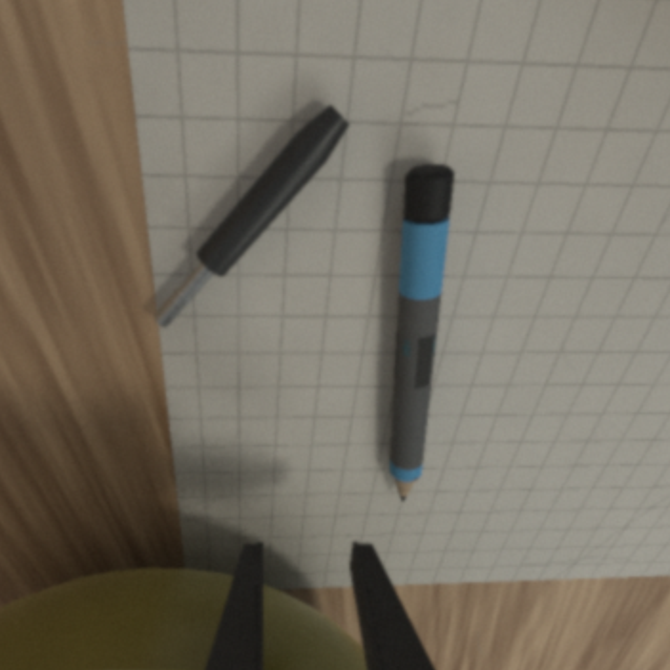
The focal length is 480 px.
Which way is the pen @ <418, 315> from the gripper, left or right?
right
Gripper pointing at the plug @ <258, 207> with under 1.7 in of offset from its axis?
nope
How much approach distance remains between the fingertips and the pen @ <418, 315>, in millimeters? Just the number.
18
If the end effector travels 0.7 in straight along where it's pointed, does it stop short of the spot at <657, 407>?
yep
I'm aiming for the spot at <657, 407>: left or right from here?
right
